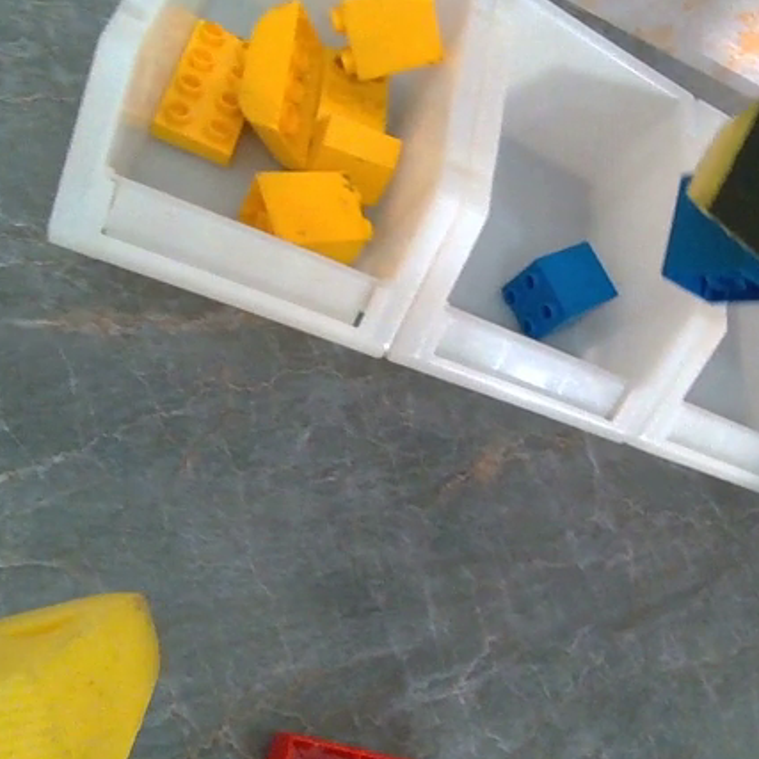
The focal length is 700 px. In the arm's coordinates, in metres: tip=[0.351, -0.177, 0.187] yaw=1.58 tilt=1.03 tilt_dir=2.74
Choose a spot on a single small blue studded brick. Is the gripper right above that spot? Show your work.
Single small blue studded brick: pixel (559, 288)
Spot straight below the gripper: (205, 675)
Gap right in the picture ≈ 0.123 m
Gap up in the picture ≈ 0.166 m
Picture right, in the arm's axes = (cos(yaw), sin(yaw)) = (cos(1.58), sin(1.58)) = (-0.009, 1.000)
Picture up, in the arm's axes = (-sin(yaw), cos(yaw)) = (-1.000, -0.009)
Move = gap right · picture right + gap up · picture up = 0.123 · (-0.009, 1.000) + 0.166 · (-1.000, -0.009) = (-0.167, 0.122) m
New position = tip + move = (0.351, -0.177) + (-0.167, 0.122) = (0.184, -0.055) m
Distance to move = √((-0.167)² + 0.122²) = 0.207 m
Lined up (within 0.02 m)? 0.207 ≥ 0.02, so no
